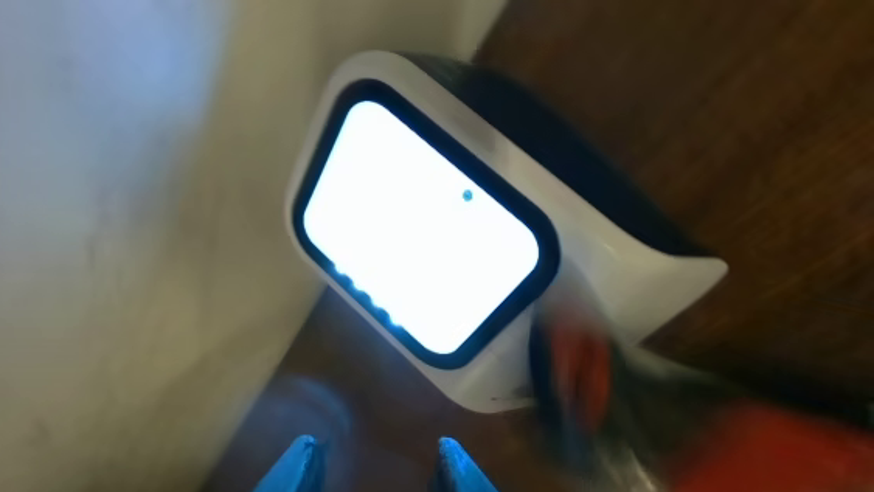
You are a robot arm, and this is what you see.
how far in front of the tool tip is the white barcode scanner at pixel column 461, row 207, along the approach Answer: Something like 7.5 centimetres.
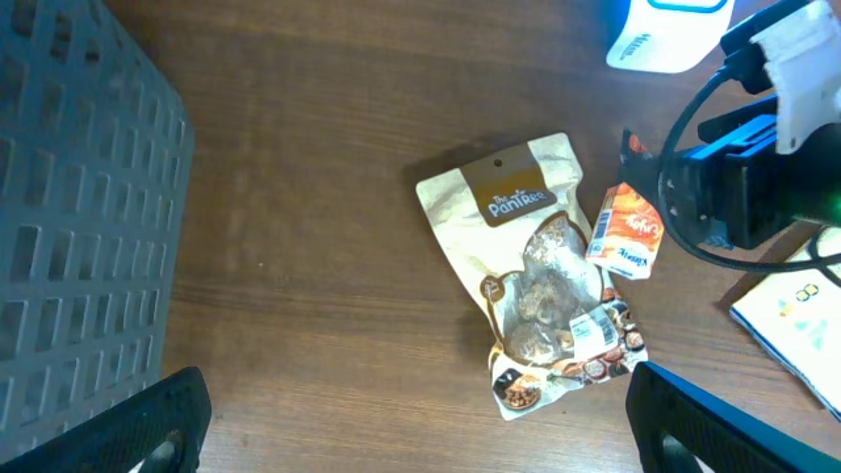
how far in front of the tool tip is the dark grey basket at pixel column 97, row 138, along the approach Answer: Something like 18.4 centimetres.
